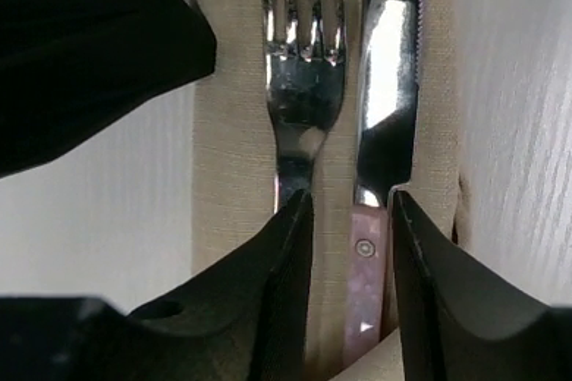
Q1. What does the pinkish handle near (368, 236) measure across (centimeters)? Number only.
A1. 1.1

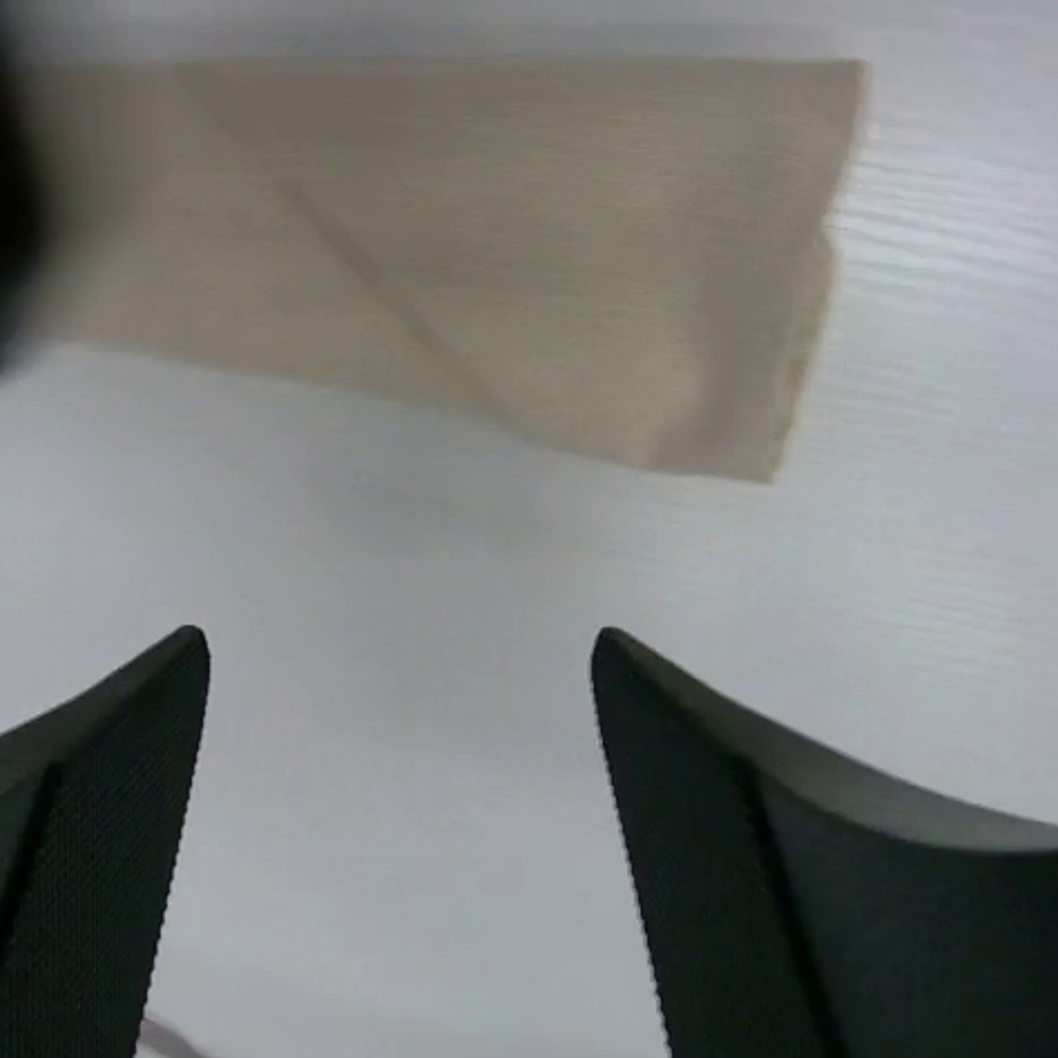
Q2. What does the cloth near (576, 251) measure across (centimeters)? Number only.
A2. 9.0

